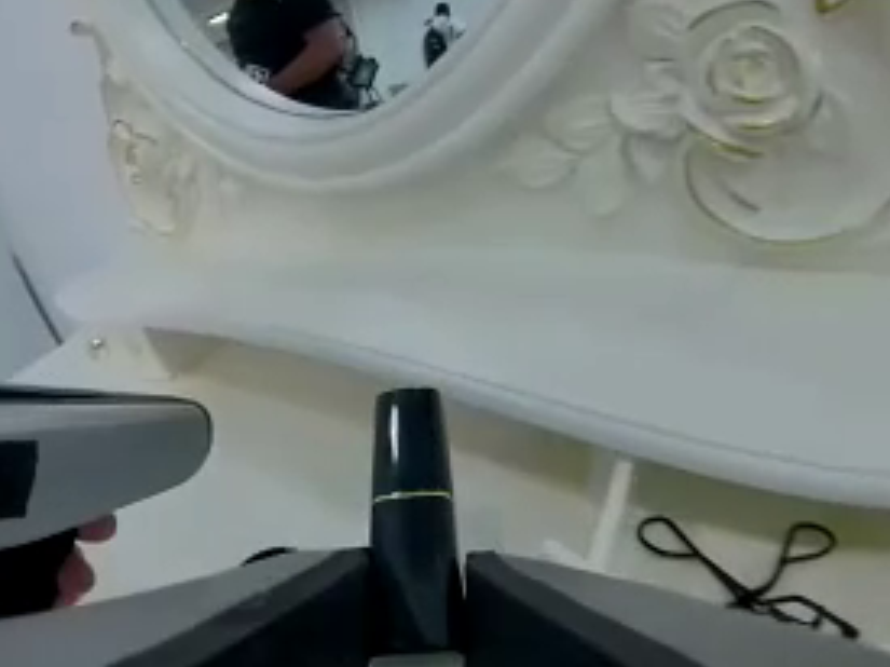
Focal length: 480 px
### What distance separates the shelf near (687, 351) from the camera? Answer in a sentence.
The estimated depth of the shelf near (687, 351) from the camera is 18.3 centimetres.

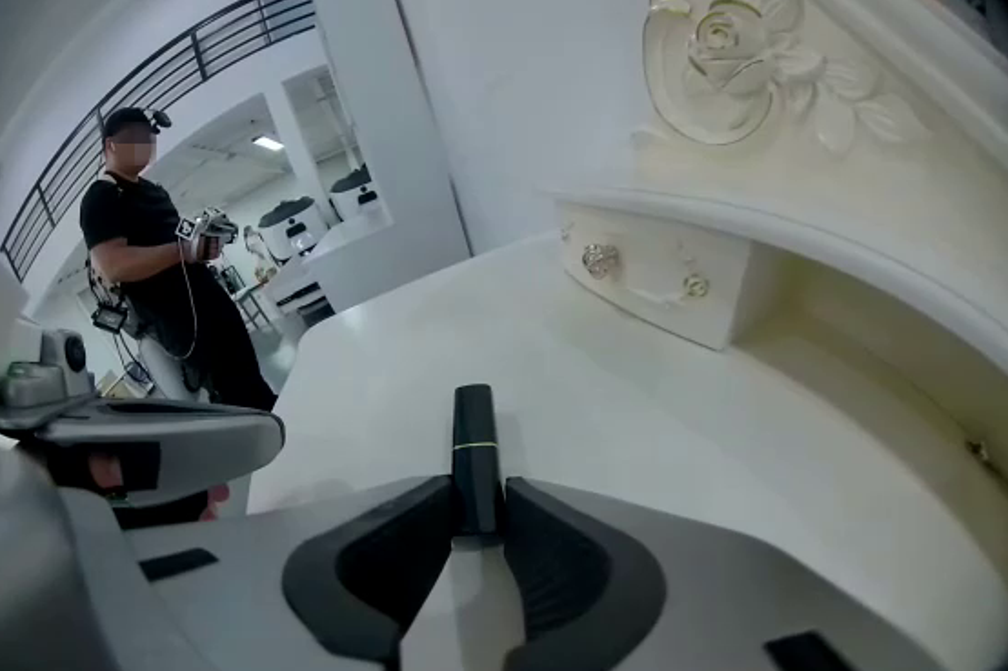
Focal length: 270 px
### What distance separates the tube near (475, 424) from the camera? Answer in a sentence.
The estimated depth of the tube near (475, 424) from the camera is 12.2 centimetres.

